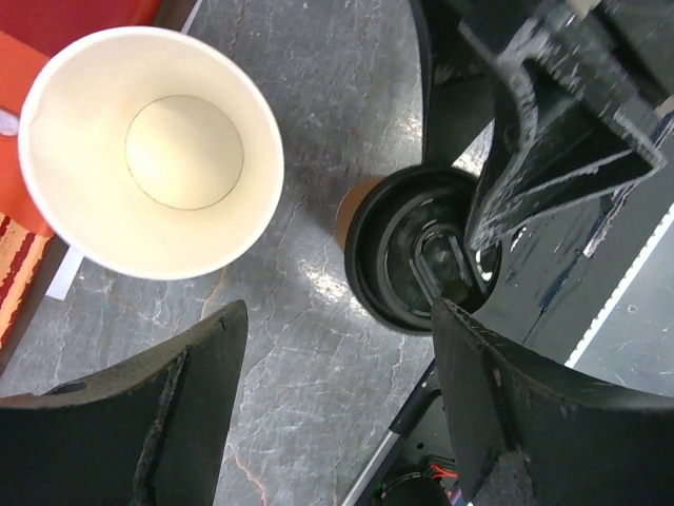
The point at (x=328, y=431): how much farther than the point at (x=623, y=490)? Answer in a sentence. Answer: Relative to the camera, the point at (x=328, y=431) is deeper than the point at (x=623, y=490) by 28.0 cm.
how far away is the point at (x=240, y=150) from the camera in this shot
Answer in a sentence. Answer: Relative to the camera, the point at (x=240, y=150) sits at a depth of 23.3 cm.
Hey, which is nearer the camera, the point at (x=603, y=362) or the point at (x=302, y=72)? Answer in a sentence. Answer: In the comparison between the point at (x=603, y=362) and the point at (x=302, y=72), the closer to the camera is the point at (x=302, y=72).
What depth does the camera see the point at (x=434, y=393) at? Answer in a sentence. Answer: The picture puts the point at (x=434, y=393) at a depth of 34.4 cm.
